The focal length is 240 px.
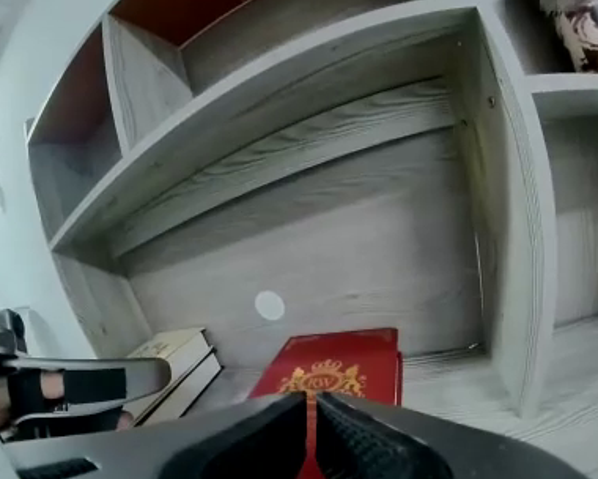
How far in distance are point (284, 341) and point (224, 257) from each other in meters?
0.159

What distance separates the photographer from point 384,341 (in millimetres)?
258

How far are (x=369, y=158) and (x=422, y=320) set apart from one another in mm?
211

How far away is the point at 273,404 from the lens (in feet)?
0.276

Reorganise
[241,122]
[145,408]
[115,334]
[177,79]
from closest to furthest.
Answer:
[241,122] < [145,408] < [177,79] < [115,334]

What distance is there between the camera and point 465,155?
8.33 inches

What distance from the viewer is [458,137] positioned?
0.214m

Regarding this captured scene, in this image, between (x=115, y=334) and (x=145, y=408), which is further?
(x=115, y=334)

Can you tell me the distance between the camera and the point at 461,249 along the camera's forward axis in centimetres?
24.1

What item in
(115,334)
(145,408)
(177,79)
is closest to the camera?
(145,408)

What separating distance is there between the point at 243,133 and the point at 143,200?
19.8 cm

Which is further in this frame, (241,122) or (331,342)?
(331,342)

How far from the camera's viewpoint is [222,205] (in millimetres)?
333

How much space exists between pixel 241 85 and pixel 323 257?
0.211m

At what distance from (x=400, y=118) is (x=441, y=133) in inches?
1.93

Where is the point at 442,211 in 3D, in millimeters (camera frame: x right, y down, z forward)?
(161, -35, 242)

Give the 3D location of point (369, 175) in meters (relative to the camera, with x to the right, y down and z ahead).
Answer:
(0.078, -0.074, 0.263)

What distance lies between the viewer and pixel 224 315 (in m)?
0.377

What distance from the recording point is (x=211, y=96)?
0.160m

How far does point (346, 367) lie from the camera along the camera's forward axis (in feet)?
0.768

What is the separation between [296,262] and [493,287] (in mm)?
237

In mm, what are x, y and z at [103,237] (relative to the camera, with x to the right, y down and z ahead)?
(-384, -16, 401)

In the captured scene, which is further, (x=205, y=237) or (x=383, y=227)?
(x=205, y=237)
